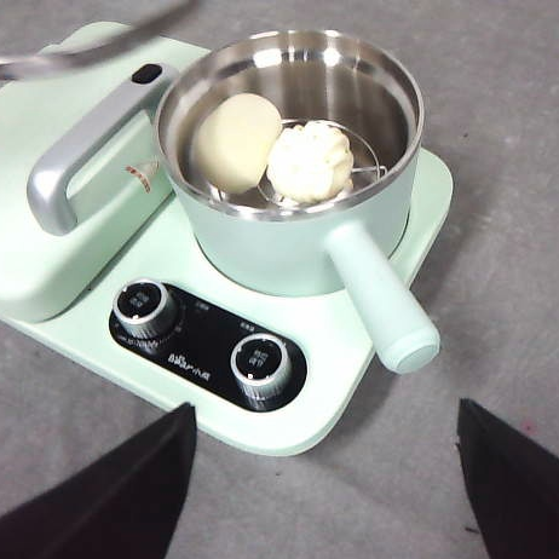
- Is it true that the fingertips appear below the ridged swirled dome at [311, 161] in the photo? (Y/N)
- Y
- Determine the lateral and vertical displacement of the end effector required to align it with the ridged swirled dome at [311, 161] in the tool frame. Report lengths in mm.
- left: 8 millimetres, up: 24 millimetres
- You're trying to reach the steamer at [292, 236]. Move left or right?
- left
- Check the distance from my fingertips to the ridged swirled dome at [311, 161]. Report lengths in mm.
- 234 millimetres
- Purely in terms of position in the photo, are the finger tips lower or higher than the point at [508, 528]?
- higher
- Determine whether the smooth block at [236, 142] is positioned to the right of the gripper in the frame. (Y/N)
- N
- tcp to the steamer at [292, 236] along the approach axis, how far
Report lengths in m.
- 0.181 metres
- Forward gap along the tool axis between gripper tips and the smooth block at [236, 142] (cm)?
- 24.2 centimetres
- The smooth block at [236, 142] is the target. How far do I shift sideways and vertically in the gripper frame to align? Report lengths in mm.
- left: 54 millimetres, up: 35 millimetres
